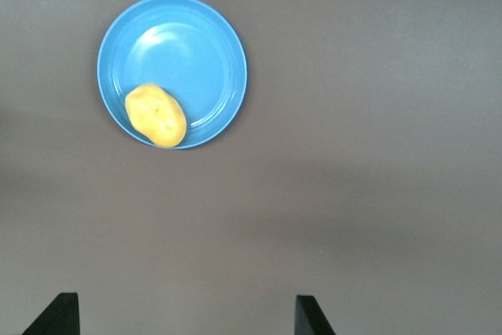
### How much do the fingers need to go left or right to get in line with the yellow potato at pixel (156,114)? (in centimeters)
6.1 cm left

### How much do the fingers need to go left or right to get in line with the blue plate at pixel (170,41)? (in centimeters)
4.5 cm left

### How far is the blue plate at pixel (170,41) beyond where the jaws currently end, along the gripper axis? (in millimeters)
about 355 mm

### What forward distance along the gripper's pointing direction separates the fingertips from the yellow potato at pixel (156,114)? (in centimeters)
about 32.3 cm

